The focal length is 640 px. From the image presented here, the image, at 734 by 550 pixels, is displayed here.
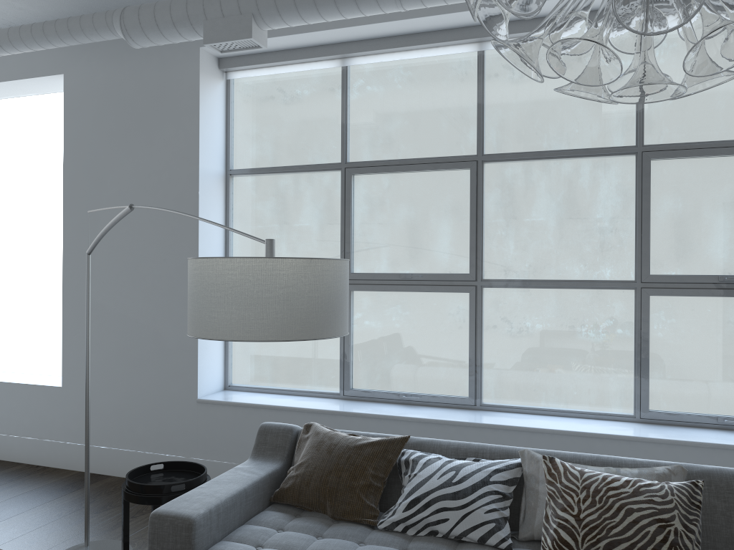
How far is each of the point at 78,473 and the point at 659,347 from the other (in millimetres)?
19822

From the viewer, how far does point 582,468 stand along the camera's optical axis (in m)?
2.37

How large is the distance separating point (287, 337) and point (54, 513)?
3.04 m

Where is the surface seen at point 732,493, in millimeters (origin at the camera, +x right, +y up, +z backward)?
(1386, -831, -2413)

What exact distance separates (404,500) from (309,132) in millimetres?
15903

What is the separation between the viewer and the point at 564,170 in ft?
65.1

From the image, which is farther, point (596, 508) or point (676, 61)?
point (676, 61)

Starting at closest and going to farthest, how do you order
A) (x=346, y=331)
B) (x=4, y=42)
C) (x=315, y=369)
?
(x=346, y=331) < (x=4, y=42) < (x=315, y=369)

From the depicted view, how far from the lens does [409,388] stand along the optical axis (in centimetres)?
1817

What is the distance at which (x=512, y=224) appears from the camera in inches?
780

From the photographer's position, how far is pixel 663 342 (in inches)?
812

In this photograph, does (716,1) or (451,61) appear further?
(451,61)

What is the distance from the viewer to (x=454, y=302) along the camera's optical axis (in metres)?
18.5

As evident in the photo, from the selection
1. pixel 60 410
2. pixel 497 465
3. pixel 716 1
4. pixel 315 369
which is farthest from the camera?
pixel 315 369

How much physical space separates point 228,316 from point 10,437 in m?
4.17

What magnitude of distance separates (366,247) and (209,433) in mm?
13666

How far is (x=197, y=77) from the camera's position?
4233mm

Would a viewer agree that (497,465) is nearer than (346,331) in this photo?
No

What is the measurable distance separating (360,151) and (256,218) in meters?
4.08

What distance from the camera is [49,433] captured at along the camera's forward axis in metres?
4.67

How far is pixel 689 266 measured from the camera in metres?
20.6

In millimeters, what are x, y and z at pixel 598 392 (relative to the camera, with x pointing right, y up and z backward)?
(7328, -3738, -20151)

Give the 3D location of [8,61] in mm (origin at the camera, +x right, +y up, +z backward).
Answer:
(-2707, 1612, -4805)
